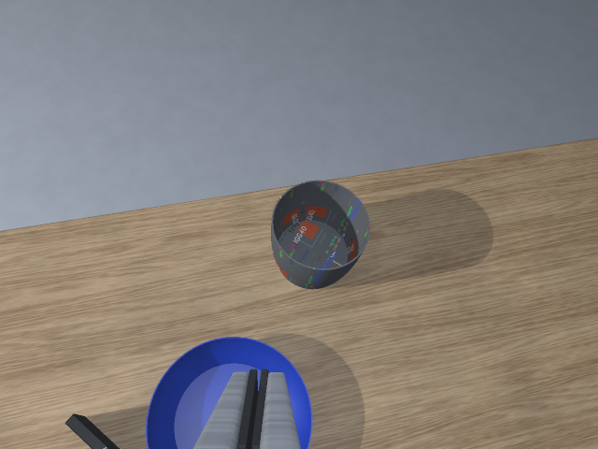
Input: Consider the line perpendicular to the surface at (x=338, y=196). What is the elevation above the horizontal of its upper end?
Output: ~1°.
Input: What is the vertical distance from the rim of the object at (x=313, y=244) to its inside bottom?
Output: ~6.9 cm.
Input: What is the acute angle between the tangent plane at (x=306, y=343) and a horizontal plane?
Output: ~0°.
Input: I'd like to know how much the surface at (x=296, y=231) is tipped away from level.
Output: ~0°.
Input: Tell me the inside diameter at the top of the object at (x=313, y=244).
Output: ~8.4 cm.
